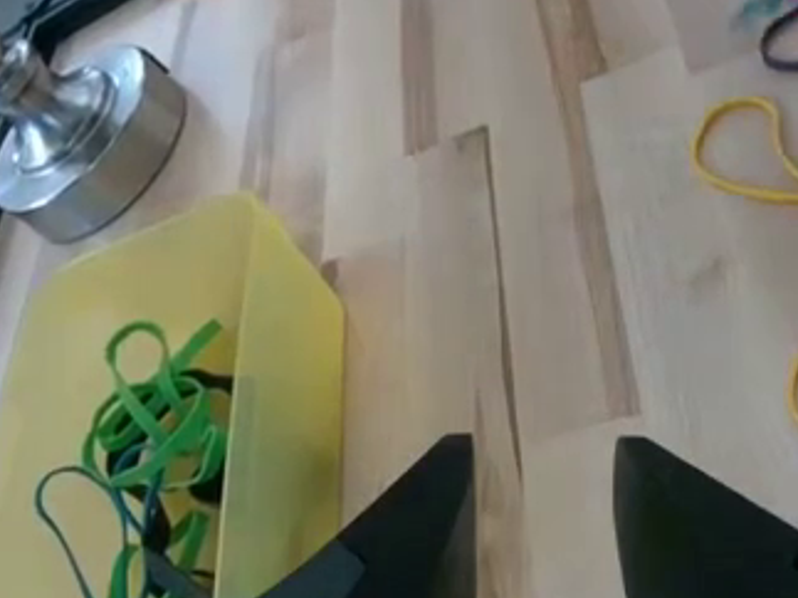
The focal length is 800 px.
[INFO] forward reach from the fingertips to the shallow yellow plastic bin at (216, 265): 22.8 centimeters
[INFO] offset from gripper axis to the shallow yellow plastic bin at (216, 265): 11.9 centimeters to the left; 3.3 centimeters down
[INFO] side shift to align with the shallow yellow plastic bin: 11.9 centimeters to the left
